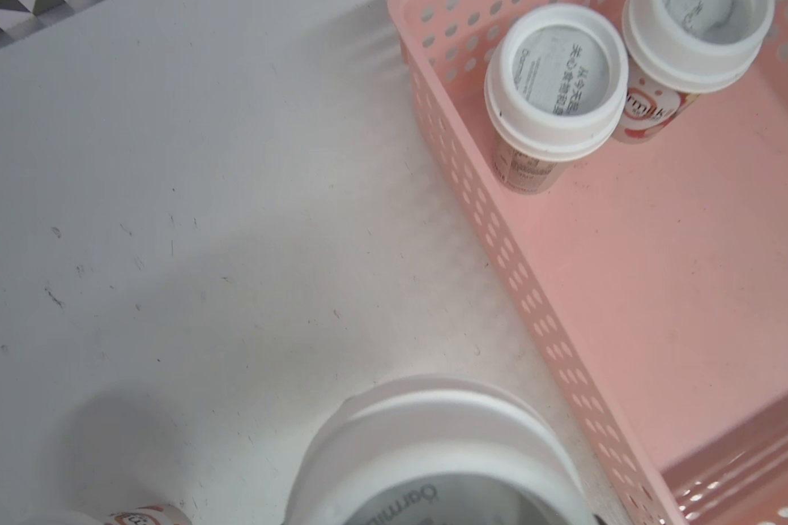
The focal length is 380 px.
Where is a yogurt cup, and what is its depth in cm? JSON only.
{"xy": [559, 64], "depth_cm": 19.6}
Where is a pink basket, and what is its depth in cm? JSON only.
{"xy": [718, 269], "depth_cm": 25.4}
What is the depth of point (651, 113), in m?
0.234
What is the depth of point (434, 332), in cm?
24.6
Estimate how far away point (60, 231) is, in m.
0.258
